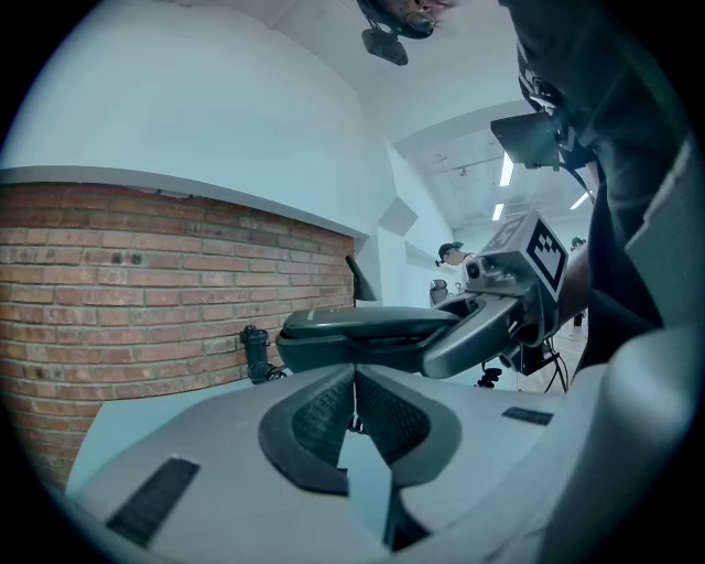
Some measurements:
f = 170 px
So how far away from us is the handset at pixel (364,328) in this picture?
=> I'd estimate 12.1 cm.
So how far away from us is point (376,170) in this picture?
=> I'd estimate 97.1 cm.
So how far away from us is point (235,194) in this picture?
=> I'd estimate 45.5 cm.
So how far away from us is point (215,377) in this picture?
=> I'd estimate 43.8 cm.
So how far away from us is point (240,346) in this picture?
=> I'd estimate 53.0 cm.
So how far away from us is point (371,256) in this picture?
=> I'd estimate 101.5 cm.
